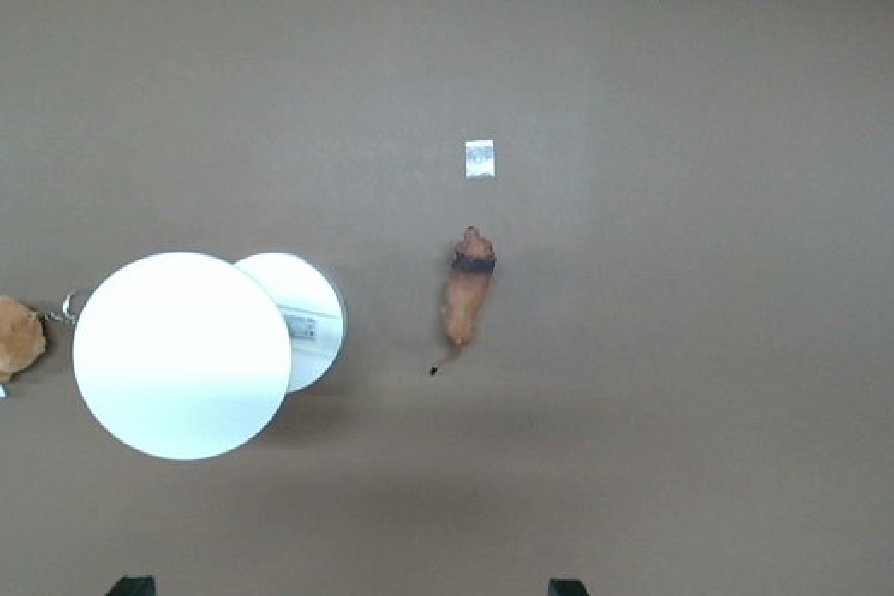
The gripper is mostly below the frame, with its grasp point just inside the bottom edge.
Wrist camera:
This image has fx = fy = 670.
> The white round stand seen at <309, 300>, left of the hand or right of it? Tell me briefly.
I'm going with left.
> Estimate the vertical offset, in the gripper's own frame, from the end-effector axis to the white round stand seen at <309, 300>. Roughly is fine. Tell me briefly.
Roughly 6 cm up.
